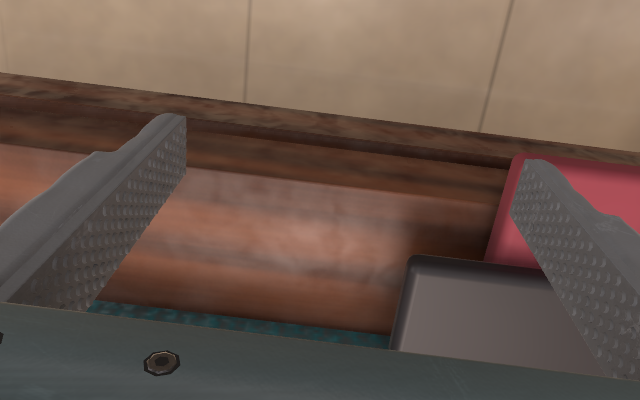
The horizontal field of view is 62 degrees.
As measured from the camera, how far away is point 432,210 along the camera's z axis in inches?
15.65

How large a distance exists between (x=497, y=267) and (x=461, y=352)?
2.75 inches

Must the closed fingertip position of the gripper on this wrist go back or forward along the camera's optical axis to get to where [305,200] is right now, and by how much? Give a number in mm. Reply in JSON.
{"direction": "forward", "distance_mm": 191}

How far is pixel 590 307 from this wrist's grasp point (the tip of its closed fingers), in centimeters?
9.8

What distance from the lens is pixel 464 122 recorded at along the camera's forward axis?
1012mm

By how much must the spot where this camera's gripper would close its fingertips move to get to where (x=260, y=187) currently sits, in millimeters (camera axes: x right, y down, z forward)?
(-56, 4, 188)

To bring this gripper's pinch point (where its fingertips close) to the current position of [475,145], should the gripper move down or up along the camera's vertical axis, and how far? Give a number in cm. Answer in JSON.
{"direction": "up", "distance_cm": 3.6}

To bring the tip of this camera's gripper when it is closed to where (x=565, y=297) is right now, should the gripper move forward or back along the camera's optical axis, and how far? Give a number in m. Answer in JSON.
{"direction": "back", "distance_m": 0.050}

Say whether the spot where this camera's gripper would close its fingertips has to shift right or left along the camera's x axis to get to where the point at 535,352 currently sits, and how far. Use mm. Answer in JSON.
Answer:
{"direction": "right", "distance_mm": 143}

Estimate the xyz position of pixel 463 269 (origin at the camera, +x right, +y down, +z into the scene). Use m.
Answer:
(0.097, 0.047, 0.362)

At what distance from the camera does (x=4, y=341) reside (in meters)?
0.072

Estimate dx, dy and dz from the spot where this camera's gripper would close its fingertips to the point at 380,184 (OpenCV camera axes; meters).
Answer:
(0.033, 0.002, 0.195)

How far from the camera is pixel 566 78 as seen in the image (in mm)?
969

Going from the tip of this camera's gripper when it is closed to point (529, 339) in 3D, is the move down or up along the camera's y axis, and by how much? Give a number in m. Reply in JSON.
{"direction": "down", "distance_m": 0.112}

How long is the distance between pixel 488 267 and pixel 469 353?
2.70 inches

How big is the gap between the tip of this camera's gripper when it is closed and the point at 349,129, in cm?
28.0

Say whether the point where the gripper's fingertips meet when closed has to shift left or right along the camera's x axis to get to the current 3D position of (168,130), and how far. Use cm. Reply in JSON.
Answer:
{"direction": "left", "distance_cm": 6.5}

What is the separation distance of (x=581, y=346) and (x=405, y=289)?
5.26 inches

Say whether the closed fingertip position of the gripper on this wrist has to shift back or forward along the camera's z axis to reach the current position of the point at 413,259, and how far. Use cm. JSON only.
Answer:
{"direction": "forward", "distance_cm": 16.0}

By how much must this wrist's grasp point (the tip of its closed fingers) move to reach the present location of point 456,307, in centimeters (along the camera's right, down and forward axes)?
(8.2, 8.8, 16.3)
